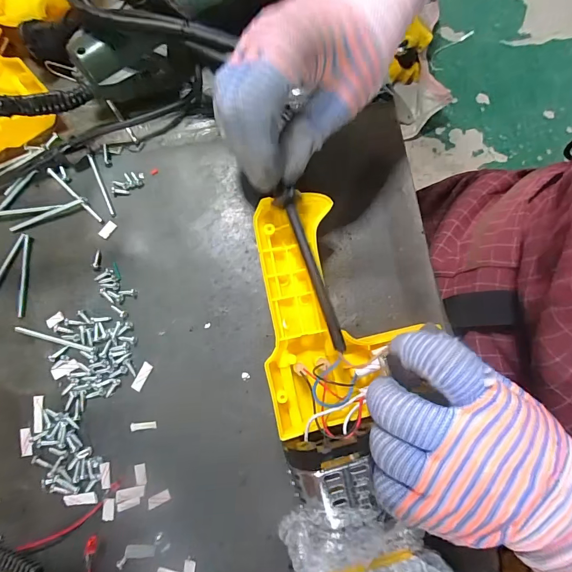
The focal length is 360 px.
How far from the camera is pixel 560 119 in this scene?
3.758 feet

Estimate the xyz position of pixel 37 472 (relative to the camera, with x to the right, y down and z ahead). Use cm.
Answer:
(-17.0, 12.8, 24.7)

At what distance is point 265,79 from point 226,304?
153mm

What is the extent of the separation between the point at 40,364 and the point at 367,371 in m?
0.231

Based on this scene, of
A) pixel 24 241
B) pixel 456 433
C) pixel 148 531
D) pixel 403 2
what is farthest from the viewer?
pixel 24 241

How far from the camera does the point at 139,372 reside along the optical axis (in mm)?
259

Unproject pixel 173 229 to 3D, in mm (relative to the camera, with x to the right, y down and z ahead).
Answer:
(-88, -44, 282)

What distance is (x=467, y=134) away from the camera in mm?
1146

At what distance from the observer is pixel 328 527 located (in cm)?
19.6

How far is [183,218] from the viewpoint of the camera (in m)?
0.283

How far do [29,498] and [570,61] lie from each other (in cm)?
171.4

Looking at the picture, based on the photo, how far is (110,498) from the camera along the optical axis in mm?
245

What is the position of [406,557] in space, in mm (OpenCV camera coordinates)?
(72, 163, 217)

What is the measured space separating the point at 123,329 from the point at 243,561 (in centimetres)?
17.7

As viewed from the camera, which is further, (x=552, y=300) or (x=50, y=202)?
(x=50, y=202)

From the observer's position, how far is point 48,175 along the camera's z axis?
290mm

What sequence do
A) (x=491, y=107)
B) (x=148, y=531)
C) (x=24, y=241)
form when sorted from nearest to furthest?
1. (x=148, y=531)
2. (x=24, y=241)
3. (x=491, y=107)

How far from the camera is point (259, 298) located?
0.270 metres

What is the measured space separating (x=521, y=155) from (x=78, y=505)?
1.360 meters

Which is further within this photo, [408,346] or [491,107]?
[491,107]

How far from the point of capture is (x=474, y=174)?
1.457 ft

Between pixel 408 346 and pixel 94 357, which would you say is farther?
pixel 94 357

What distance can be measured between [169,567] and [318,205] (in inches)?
10.12
